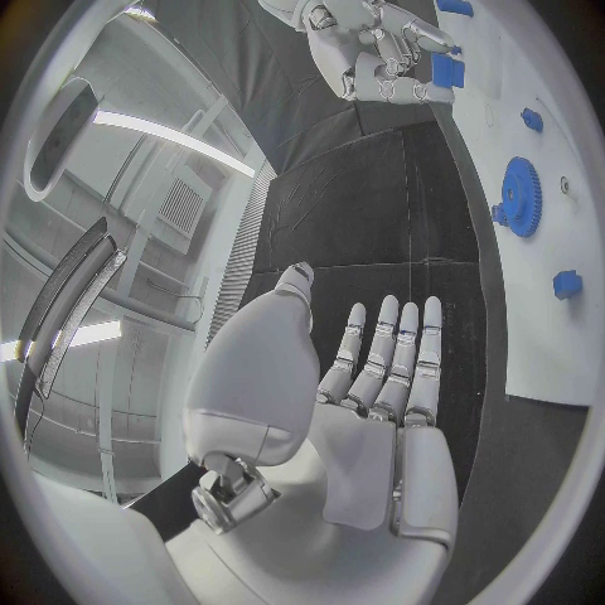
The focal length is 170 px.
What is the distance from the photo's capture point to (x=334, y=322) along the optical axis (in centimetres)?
73.9

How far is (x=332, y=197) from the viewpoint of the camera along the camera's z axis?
0.94 m

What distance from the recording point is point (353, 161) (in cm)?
89.8

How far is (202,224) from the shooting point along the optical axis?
6.403 ft

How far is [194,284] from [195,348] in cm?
69.9

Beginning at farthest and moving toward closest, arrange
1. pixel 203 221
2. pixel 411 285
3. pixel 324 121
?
pixel 203 221 > pixel 324 121 > pixel 411 285

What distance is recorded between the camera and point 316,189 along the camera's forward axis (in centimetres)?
103.6

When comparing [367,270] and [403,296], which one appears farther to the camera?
[367,270]

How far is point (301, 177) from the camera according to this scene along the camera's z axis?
1.18 meters

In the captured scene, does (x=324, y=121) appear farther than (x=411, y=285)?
Yes

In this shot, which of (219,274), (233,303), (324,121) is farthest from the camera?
(219,274)

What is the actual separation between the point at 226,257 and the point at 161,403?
1890 mm

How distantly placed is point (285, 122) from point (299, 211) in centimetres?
58.4

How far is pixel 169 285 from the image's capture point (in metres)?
1.82

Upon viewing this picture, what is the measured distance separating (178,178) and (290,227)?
1.66 metres

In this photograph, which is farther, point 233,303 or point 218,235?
point 218,235

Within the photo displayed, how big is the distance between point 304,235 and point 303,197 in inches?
11.03

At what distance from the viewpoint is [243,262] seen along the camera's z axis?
1403mm

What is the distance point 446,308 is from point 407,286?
0.542 feet

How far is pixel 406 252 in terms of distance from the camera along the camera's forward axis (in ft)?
2.04

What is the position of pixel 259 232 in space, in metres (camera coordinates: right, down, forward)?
(-0.394, -0.486, 1.344)

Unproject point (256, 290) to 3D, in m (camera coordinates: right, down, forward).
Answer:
(-0.346, -0.080, 1.155)

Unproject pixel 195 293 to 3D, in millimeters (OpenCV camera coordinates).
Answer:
(-1286, -110, 1742)
